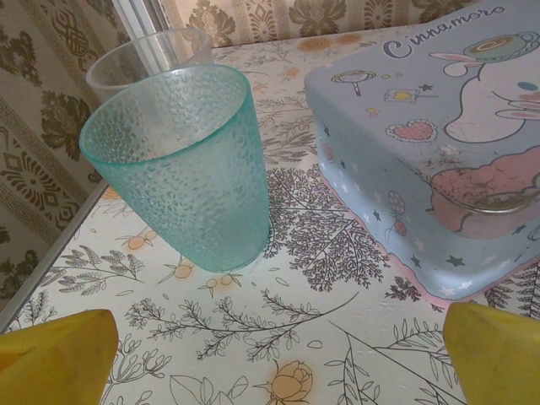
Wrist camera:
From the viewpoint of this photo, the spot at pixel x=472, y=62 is 0.162 metres away.
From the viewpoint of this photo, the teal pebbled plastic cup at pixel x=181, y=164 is 0.124 metres away.
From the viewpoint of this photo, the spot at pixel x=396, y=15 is 0.383 metres away.
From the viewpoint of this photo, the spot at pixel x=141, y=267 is 0.212 metres away.
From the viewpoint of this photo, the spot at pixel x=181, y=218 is 0.150 metres away.
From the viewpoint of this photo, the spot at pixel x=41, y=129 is 0.309 metres away.
